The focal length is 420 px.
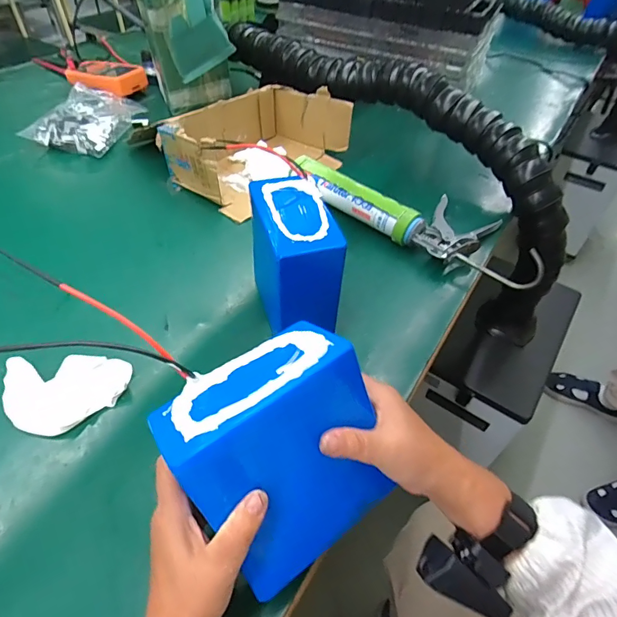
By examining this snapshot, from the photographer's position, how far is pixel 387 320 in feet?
1.773

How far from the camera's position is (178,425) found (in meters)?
0.275

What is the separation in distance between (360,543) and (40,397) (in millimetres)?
819

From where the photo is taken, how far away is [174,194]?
710mm

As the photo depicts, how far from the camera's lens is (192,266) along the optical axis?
2.011 feet

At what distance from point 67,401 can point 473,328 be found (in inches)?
30.16

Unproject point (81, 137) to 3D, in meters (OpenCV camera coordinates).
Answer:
(-0.415, -0.311, 0.770)

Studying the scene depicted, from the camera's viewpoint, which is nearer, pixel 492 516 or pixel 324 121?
pixel 492 516

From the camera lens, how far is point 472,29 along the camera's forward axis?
0.830 meters

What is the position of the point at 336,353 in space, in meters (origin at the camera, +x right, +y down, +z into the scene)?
(0.019, 0.031, 0.292)

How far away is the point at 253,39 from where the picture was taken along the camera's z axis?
828mm

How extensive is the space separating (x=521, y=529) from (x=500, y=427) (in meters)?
0.577

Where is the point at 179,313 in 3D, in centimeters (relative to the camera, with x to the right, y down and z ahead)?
(-16.6, 0.6, 54.4)

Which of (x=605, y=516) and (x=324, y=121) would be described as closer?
(x=324, y=121)

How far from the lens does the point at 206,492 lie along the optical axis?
25.9 centimetres

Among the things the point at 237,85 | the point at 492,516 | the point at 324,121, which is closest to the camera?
the point at 492,516

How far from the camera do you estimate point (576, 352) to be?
132.7 centimetres

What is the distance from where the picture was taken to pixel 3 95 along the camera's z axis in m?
0.935

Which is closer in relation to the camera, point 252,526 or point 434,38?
point 252,526

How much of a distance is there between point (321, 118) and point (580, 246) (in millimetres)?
1537

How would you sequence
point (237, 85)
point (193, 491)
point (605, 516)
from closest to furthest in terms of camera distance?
point (193, 491)
point (237, 85)
point (605, 516)

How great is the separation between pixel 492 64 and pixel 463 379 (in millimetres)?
944

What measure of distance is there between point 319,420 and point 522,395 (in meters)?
0.667
